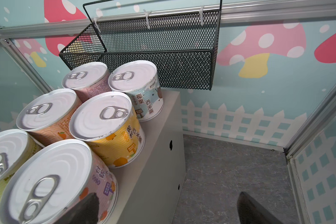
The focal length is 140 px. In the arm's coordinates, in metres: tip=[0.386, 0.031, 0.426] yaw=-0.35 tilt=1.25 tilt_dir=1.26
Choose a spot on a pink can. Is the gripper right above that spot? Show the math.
Pink can: at (51, 182)
Where the gripper would land: (167, 205)
Error right in the picture ~ -0.100 m
Error up in the picture ~ 0.020 m
Picture right, in the arm's axes = (cos(yaw), sin(yaw)) = (cos(-0.35), sin(-0.35)) = (0.939, -0.343)
Picture up, in the arm's axes = (-sin(yaw), cos(yaw)) = (0.343, 0.939)
Move = error right * picture right + error up * picture up = -0.100 * (0.939, -0.343) + 0.020 * (0.343, 0.939) = (-0.087, 0.053) m
Goal = tip + move = (0.386, 0.031) + (-0.087, 0.053) = (0.299, 0.084) m
Length of the move = sqrt((-0.087)**2 + 0.053**2) = 0.102 m
Lined up (within 0.02 m)? 0.102 >= 0.02, so no
